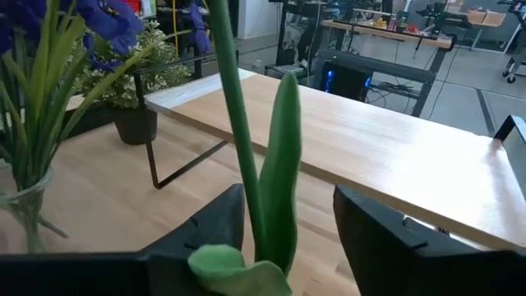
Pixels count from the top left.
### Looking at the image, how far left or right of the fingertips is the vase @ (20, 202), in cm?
Looks like 19.1 cm to the left.

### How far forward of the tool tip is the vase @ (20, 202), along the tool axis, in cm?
I'd say 7.0 cm.

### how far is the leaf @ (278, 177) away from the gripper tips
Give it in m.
That's about 0.010 m.

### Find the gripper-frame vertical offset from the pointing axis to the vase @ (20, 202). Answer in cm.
Shift 4.9 cm down.

